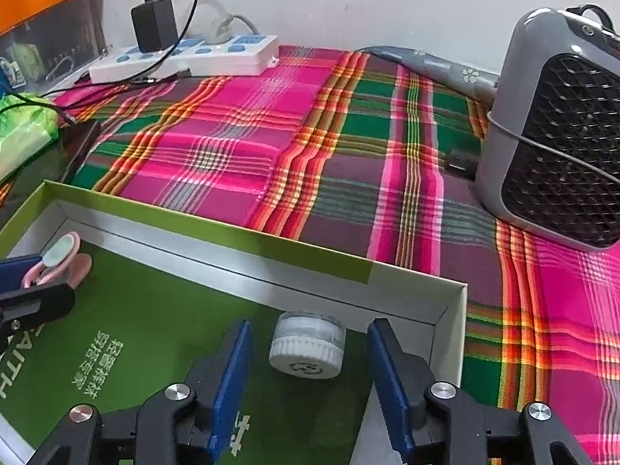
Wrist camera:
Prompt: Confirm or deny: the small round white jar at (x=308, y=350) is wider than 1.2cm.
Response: Yep.

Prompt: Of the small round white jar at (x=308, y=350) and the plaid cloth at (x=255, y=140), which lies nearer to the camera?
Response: small round white jar

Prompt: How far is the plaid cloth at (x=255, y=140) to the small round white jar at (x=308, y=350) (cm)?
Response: 16.5

